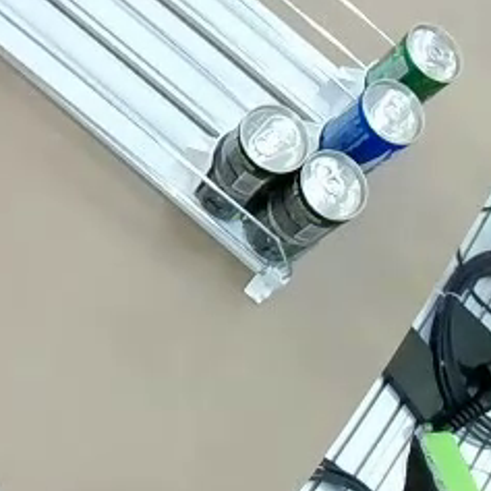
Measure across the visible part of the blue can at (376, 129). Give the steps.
Physical size ~ 4.6 cm
Endpoints: (353, 105), (397, 151)
Apparent size = sqrt((397 - 353)**2 + (151 - 105)**2) = 64 px
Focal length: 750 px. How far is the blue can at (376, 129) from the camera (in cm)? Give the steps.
Depth = focal length * physical size / apparent size = 750 * 4.6 / 64 = 53.9 cm
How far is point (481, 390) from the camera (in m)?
0.772
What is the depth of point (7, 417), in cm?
54.0
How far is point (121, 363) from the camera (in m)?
0.570
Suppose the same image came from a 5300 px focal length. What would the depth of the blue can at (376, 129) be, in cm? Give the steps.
Depth = focal length * physical size / apparent size = 5300 * 4.6 / 64 = 380.9 cm
